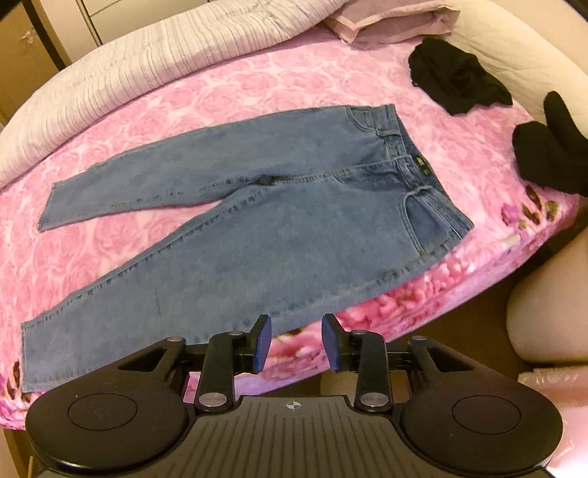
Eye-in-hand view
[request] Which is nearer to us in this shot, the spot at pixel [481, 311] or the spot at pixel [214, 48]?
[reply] the spot at pixel [214, 48]
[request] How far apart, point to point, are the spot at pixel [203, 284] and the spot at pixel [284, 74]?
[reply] around 61.5 cm
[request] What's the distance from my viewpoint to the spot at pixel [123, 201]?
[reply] around 50.1 cm
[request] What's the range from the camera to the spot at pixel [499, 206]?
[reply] around 44.2 cm
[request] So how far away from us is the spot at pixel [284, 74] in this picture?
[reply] around 65.0 cm
